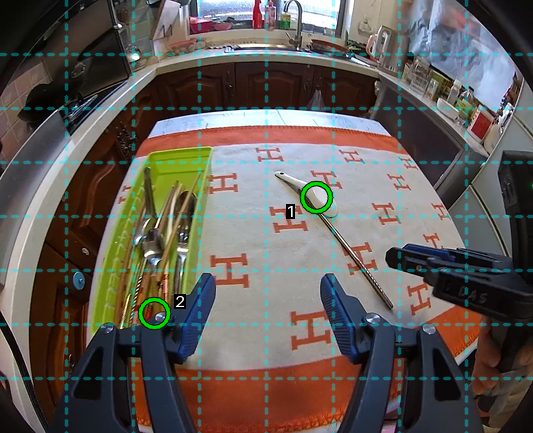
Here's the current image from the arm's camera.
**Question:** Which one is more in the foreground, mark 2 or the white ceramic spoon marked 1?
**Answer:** mark 2

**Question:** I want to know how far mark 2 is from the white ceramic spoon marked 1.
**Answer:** 10.5 inches

